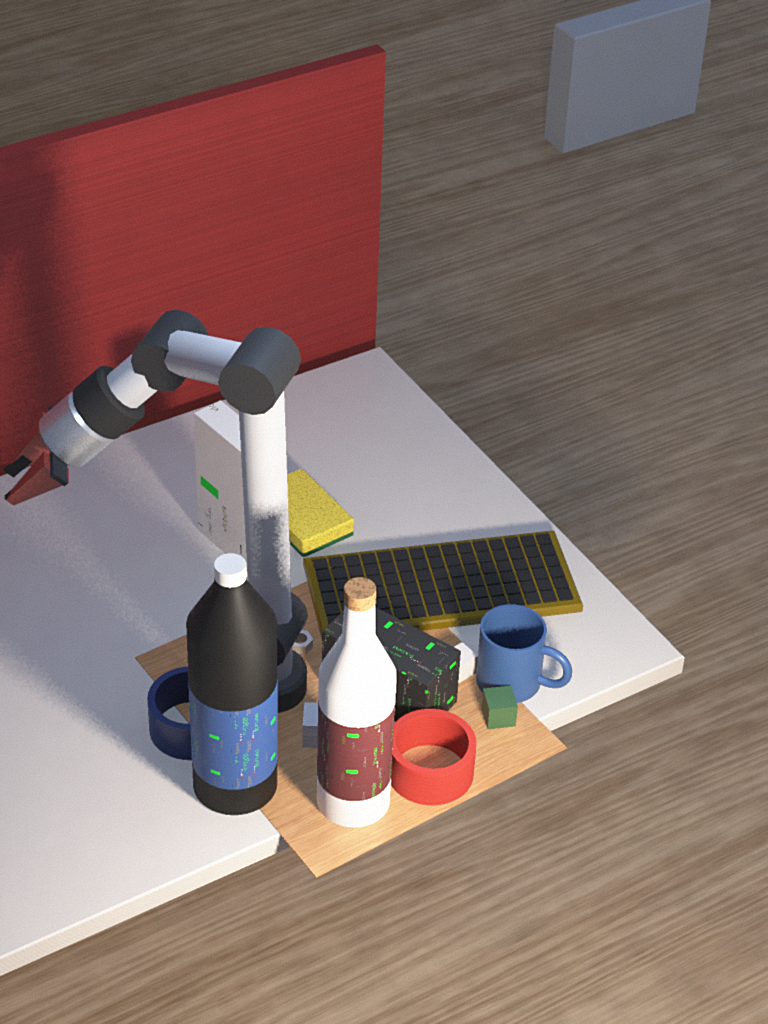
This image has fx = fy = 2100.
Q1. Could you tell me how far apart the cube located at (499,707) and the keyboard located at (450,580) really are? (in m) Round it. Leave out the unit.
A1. 0.2

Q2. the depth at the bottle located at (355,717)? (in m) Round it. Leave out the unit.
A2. 2.0

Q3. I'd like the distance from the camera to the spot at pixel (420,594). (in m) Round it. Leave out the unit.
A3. 2.4

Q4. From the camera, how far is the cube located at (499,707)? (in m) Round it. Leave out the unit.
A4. 2.2

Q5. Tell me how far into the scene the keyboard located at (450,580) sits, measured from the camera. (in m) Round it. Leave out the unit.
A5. 2.4

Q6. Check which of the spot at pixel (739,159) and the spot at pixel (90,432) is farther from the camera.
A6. spot at pixel (739,159)

